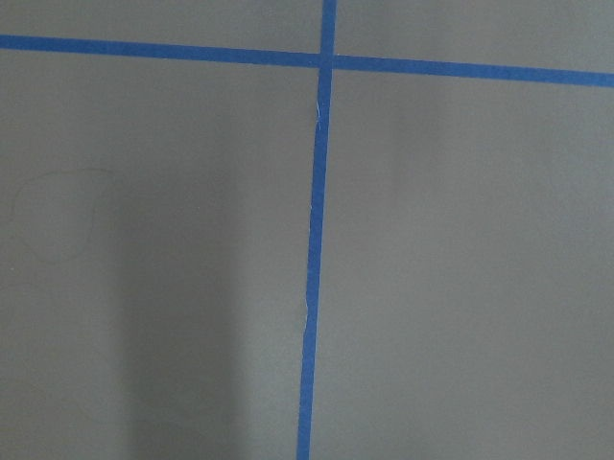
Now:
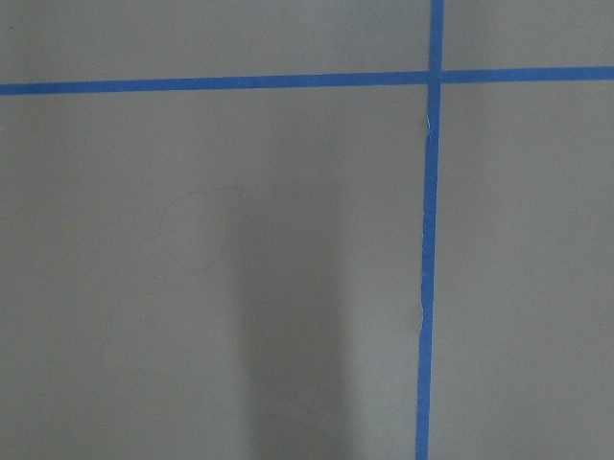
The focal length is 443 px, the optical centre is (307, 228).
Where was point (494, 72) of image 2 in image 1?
[386, 61]
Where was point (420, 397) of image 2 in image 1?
[303, 397]
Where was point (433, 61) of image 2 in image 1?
[324, 44]
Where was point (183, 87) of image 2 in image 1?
[39, 49]
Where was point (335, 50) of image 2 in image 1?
[219, 21]
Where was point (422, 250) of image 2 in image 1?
[308, 245]
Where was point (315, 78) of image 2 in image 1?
[196, 51]
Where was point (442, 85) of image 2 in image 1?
[333, 71]
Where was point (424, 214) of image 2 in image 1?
[311, 207]
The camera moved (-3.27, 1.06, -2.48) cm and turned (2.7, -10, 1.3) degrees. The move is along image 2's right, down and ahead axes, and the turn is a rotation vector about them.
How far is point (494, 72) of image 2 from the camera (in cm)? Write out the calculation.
Same point in image 1: (386, 61)
Lens distortion: small
Without the rotation = (386, 61) rotated by (-2.7, 10, -1.3) degrees = (463, 75)
Disparity in x = 463 - 494 = -31 px
Pixels from centre = 463 - 307 = 156 px
Depth = (focal length * move right - pixels from centre * move ahead) / disparity = (443 * (-3.27) - 156 * (-2.48)) / (-31) = (-1448.61 - (-386.88)) / (-31) = -1061.73 / (-31) = 34.2 cm
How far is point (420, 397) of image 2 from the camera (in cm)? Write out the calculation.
Same point in image 1: (303, 397)
Lens distortion: small
Without the rotation = (303, 397) rotated by (-2.7, 10, -1.3) degrees = (386, 423)
Disparity in x = 386 - 420 = -34 px
Pixels from centre = 386 - 307 = 79 px
Depth = (focal length * move right - pixels from centre * move ahead) / disparity = (443 * (-3.27) - 79 * (-2.48)) / (-34) = (-1448.61 - (-195.92)) / (-34) = -1252.69 / (-34) = 36.8 cm
